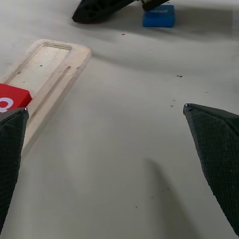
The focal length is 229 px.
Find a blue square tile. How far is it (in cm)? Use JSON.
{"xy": [160, 15], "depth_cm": 21.8}
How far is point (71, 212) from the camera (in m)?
0.11
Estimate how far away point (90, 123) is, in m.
0.15
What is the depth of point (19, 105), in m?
0.16
